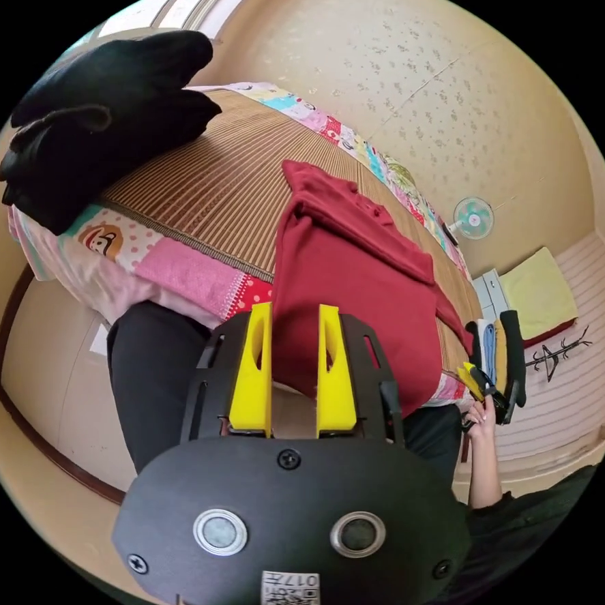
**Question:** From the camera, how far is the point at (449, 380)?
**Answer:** 47.6 centimeters

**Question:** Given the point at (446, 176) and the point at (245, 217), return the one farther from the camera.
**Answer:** The point at (446, 176)

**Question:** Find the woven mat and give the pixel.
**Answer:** (228, 179)

